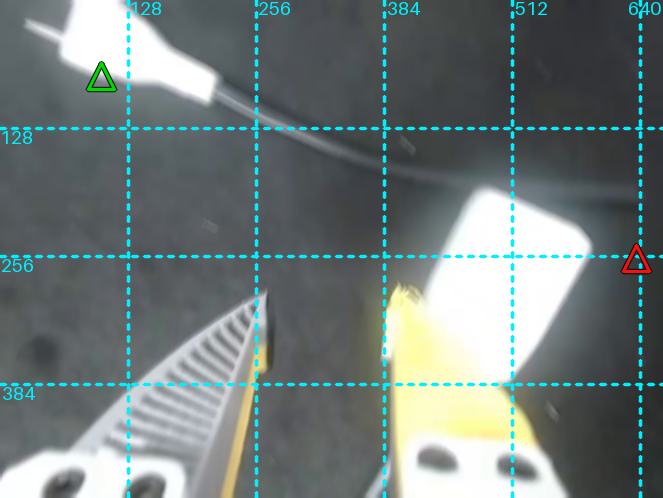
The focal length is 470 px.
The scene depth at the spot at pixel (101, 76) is 15.1 centimetres.
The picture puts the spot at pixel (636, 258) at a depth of 14.3 centimetres.
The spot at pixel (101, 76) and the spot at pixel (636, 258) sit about 17.5 centimetres from each other.
